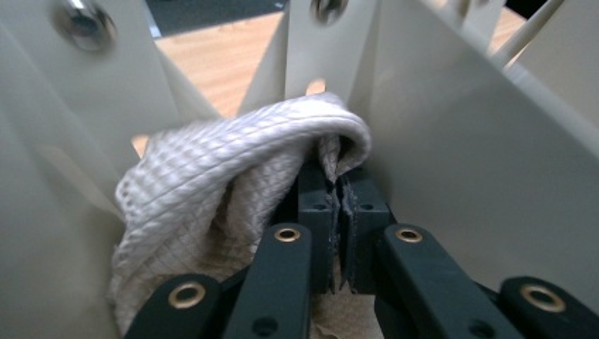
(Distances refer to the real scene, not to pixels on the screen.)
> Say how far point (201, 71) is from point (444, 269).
26.6 cm
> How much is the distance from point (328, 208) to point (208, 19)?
153.8 cm
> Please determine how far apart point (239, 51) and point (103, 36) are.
24.9 cm
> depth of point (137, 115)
8.2 cm
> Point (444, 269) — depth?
6.0 cm
